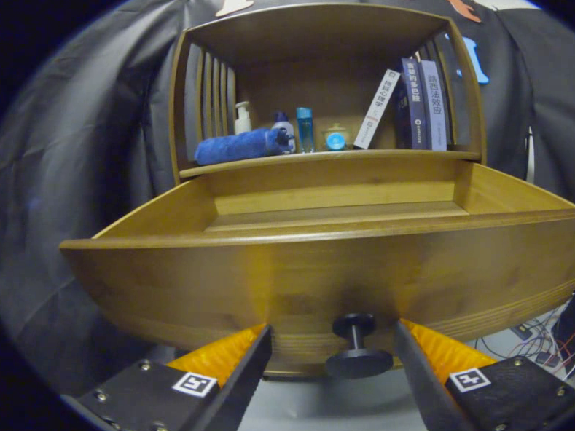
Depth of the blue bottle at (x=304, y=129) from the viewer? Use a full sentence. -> From the viewpoint of this photo, the blue bottle at (x=304, y=129) is 22.9 inches away.
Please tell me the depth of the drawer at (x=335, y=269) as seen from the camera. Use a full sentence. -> The drawer at (x=335, y=269) appears at a camera distance of 4.5 inches.
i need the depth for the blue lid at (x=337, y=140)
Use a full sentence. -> The camera's distance to the blue lid at (x=337, y=140) comes out to 14.8 inches.
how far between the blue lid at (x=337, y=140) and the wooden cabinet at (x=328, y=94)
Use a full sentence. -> As the crow flies, the blue lid at (x=337, y=140) to the wooden cabinet at (x=328, y=94) is 14.2 inches.
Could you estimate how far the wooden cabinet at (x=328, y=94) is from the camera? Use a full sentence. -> Measured from the camera, the wooden cabinet at (x=328, y=94) is 24.2 inches away.
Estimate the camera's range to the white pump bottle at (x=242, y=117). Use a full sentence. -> From where the picture was taken, the white pump bottle at (x=242, y=117) is about 22.9 inches away.
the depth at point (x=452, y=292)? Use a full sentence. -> The estimated depth of point (x=452, y=292) from the camera is 4.3 inches.
